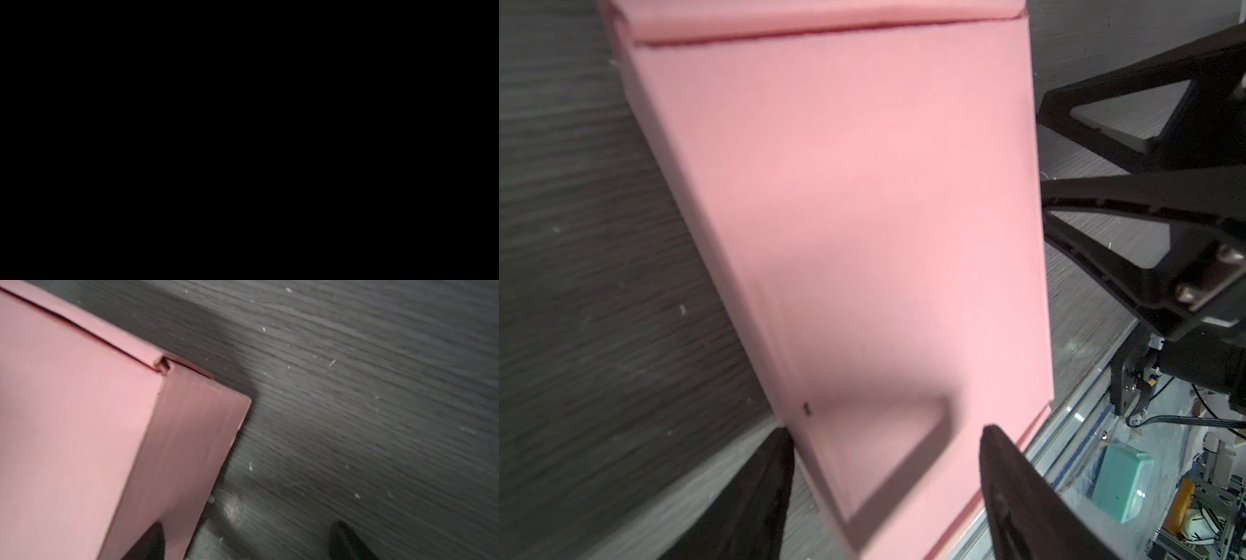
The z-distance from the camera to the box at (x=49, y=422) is 9.0cm.
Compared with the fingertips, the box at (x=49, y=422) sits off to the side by 7.3cm left.
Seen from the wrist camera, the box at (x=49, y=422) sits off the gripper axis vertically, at 3.9cm up.
